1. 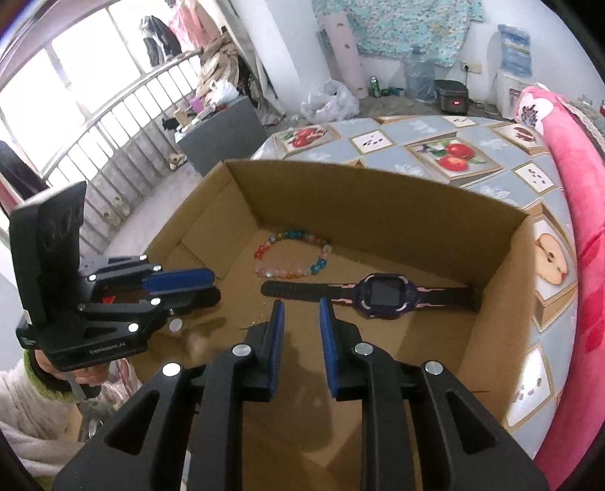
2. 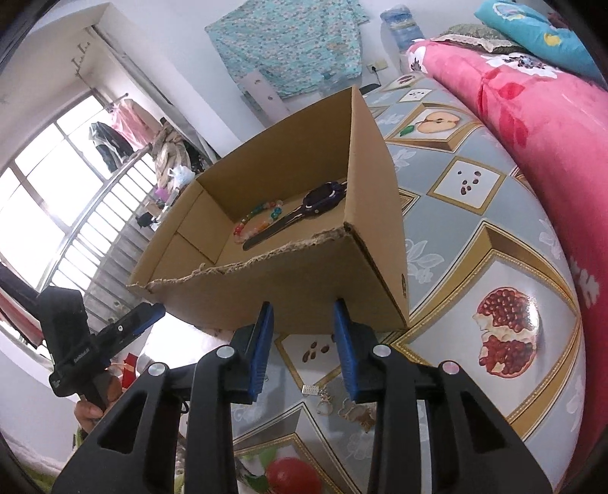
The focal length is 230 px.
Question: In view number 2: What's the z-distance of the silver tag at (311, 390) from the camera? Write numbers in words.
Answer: fifteen centimetres

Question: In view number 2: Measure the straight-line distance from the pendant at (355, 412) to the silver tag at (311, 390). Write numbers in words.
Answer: four centimetres

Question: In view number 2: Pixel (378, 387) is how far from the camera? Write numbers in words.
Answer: six centimetres

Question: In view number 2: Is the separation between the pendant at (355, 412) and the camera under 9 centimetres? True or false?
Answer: false

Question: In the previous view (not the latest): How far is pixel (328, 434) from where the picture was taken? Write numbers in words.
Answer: fifteen centimetres

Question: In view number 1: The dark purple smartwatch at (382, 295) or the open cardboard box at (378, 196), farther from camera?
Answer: the dark purple smartwatch

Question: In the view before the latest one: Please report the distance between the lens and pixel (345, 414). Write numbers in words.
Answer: sixteen centimetres

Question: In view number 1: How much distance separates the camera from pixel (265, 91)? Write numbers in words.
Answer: one hundred fifty-one centimetres

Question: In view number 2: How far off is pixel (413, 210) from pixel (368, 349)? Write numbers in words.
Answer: seventeen centimetres

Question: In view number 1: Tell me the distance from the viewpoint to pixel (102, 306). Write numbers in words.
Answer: eleven centimetres

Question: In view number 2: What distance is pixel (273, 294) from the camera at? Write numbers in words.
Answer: thirteen centimetres

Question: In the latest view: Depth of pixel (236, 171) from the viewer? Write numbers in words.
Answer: thirty-two centimetres

